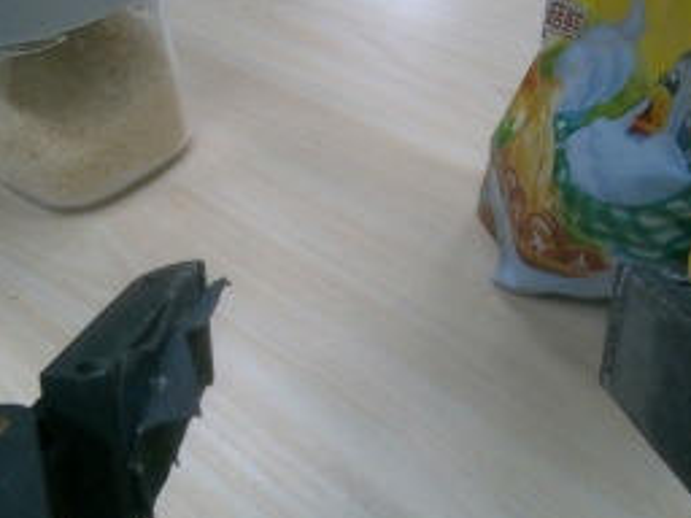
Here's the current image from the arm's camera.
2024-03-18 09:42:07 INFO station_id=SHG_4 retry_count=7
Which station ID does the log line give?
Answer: The station ID in the log line is SHG_4.
what is distance of the spot at pixel (406, 87) to the camera
Round it.
Answer: 29 cm.
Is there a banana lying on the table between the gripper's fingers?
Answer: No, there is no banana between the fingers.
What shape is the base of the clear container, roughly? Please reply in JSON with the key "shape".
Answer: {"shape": "rounded square"}
what is distance between the spot at pixel (109, 246) and the pouch located at (657, 136)
Round it.
Answer: 18 cm.
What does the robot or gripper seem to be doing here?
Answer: Reaching over a table, perhaps to pick something up
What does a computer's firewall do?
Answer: Blocks unwanted network traffic
Estimate the true distance between the spot at pixel (90, 449) and the spot at pixel (338, 168). Round it.
Answer: 19 cm.
